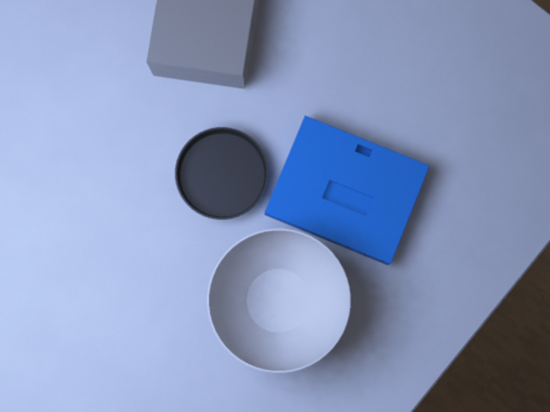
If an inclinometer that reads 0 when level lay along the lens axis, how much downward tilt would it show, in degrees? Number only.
84

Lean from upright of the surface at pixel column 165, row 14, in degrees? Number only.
90

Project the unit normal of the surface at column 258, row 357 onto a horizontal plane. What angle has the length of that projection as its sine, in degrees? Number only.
66

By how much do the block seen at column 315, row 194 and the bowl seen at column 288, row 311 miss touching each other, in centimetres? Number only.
1.9

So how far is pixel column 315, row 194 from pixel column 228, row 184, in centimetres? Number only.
8.0

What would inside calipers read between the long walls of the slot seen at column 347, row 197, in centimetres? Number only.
1.7

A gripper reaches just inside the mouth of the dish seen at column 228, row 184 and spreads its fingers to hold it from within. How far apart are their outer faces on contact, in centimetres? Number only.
7.9

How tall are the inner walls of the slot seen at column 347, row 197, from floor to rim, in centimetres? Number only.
0.4

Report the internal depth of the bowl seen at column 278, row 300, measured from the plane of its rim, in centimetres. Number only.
5.8

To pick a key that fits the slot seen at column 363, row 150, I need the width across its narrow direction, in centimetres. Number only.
0.7

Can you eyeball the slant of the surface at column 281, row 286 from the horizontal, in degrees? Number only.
0

